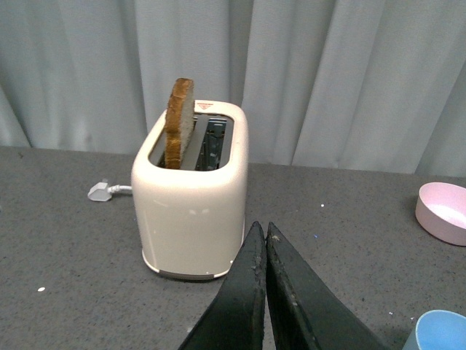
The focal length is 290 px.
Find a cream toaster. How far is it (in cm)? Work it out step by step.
Position in the image: (190, 207)
Edges: (132, 186), (245, 192)
Span in pixels = sqrt((245 - 132)**2 + (192 - 186)**2) = 113 px
Physical span ~ 12.3 cm
Depth = focal length * physical span / span in pixels = 290 * 12.3 / 113 = 31.6 cm
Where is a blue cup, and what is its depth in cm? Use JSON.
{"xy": [440, 328], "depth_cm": 28.2}
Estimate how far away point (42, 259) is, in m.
0.40
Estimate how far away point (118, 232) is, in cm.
44.6
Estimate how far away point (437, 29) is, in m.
0.46
